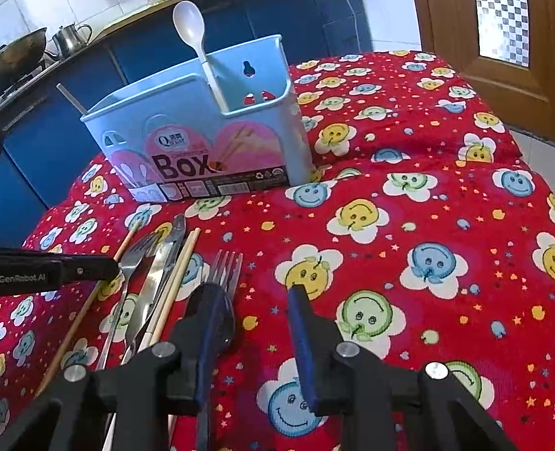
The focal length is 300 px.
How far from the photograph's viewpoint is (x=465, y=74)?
1082mm

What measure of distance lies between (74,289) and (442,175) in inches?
12.46

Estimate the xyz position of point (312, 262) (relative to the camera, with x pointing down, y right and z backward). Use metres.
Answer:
(0.022, 0.021, -0.176)

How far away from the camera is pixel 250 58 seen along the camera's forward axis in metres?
0.219

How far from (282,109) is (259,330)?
14.5 cm

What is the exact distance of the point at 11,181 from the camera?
540 mm

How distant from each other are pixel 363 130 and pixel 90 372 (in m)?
0.268

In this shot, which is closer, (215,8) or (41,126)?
(41,126)

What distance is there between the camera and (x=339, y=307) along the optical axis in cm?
15.1

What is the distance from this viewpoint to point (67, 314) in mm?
200

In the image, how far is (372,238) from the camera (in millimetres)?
175

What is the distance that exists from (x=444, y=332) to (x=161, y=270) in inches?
7.24

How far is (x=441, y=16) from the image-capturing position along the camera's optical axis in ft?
3.143

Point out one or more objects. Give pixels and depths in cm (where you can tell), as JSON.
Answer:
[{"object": "chopstick", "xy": [75, 323], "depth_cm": 19.0}, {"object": "box", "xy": [202, 142], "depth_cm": 21.7}, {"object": "dark spoon", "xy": [228, 326]}]

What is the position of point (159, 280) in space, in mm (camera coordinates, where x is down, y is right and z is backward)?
(39, -82, -195)

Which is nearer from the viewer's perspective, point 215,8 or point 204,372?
point 204,372

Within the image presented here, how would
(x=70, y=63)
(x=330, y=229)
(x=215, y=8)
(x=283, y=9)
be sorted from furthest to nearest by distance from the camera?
(x=283, y=9)
(x=215, y=8)
(x=70, y=63)
(x=330, y=229)

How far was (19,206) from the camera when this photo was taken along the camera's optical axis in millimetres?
578
